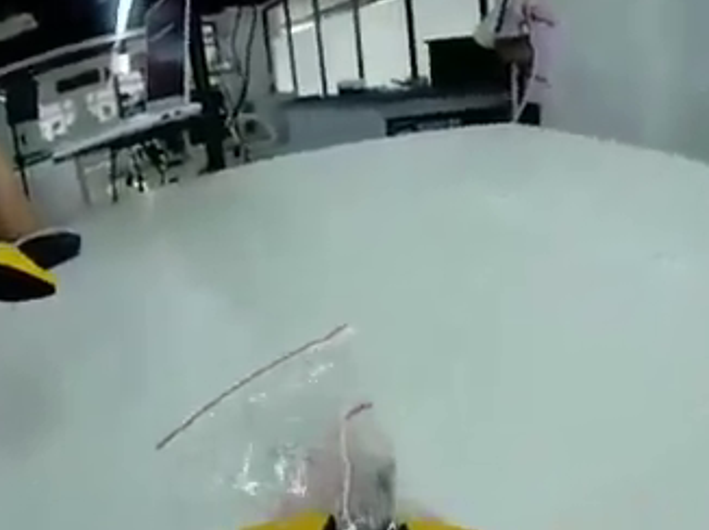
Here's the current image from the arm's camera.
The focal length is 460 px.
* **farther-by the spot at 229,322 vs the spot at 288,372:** 0.056 m
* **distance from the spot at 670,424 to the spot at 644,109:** 2.431 m
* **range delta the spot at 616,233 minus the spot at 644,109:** -1.569 m
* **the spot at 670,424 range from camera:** 0.169 m
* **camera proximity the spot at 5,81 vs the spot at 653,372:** the spot at 653,372
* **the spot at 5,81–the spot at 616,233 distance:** 6.407 m
